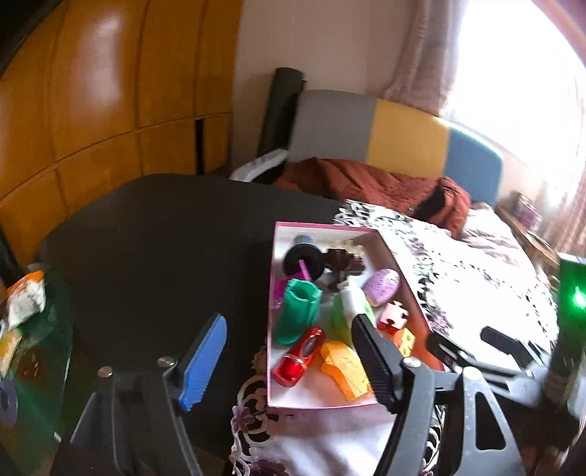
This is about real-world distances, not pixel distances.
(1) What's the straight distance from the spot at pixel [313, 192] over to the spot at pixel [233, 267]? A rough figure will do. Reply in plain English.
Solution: Just about 570 mm.
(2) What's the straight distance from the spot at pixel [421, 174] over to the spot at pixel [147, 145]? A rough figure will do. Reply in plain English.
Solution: Just about 1227 mm.
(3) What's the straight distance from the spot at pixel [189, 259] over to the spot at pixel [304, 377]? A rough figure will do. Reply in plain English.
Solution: Just about 252 mm.
